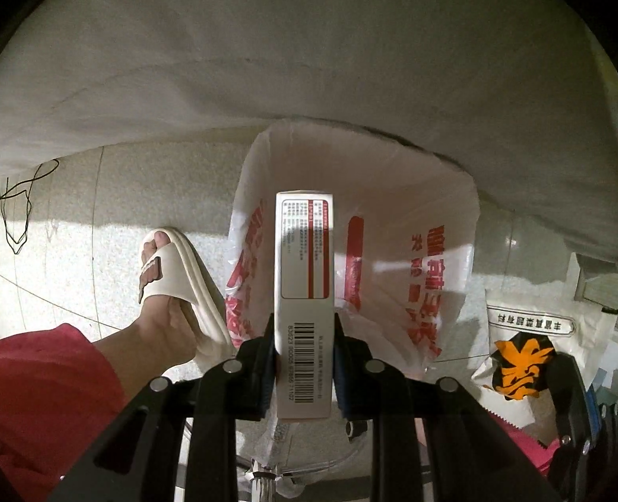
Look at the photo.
How far is the spot at 289,105 away from the spot at 127,183, in inches? No need to be exact. Format: JSON
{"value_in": 16}

Compute the depth of the spot at 229,156 in camera coordinates. (in inches) No need to be exact. Format: JSON
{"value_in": 15}

Verify: the spot at 424,67 has smaller depth from the camera than the spot at 302,290. Format: JSON
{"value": true}

is the spot at 289,105 more distant from the lens than the spot at 127,183
Format: JSON
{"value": false}

What's the range from the camera to the spot at 231,333, in inches? No need to be exact. Format: JSON
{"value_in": 8}

